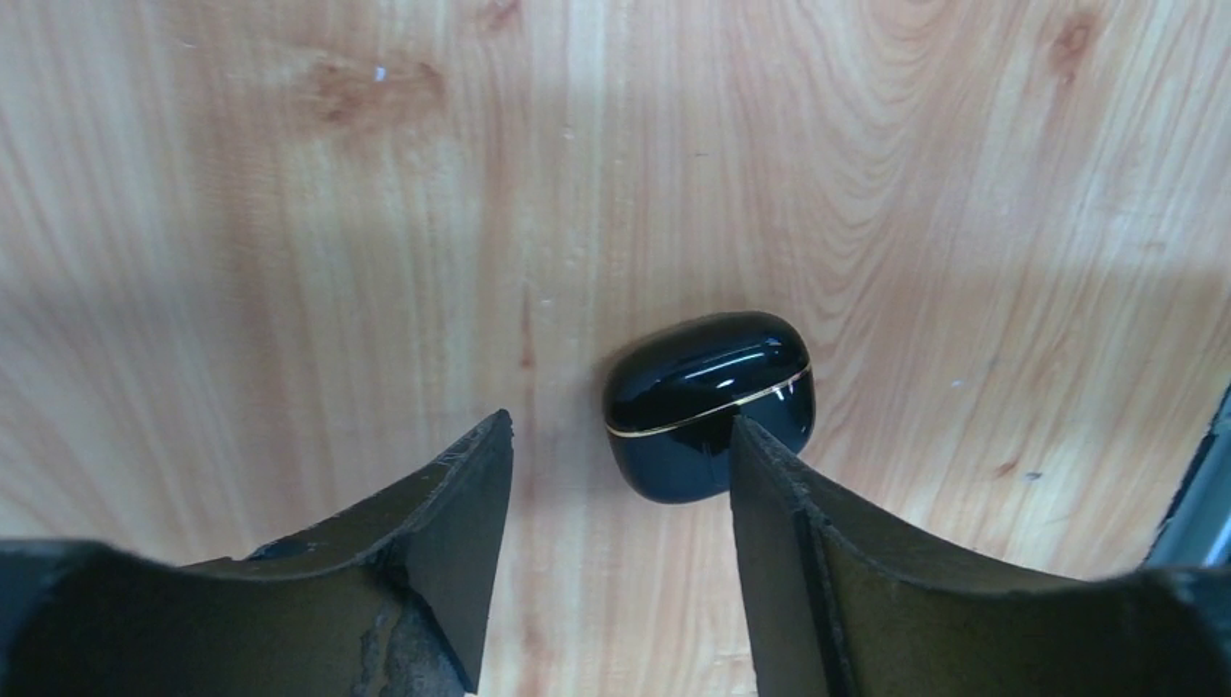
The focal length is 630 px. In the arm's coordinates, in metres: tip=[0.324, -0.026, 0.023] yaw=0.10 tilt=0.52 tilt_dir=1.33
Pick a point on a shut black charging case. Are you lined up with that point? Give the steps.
Shut black charging case: pixel (709, 407)
Where the gripper would land: (619, 425)
Error right in the image ≈ 0.021 m
Error up in the image ≈ 0.005 m
Image right, in the arm's axes = (cos(yaw), sin(yaw)) = (cos(0.10), sin(0.10)) = (0.995, 0.100)
Image up, in the arm's axes = (-sin(yaw), cos(yaw)) = (-0.100, 0.995)
Move = error right × image right + error up × image up = 0.021 × (0.995, 0.100) + 0.005 × (-0.100, 0.995) = (0.020, 0.007) m
Goal = tip + move = (0.324, -0.026) + (0.020, 0.007) = (0.344, -0.019) m
Length of the move = √(0.020² + 0.007²) = 0.021 m
Lined up (within 0.02 m)? 0.021 ≥ 0.02, so no
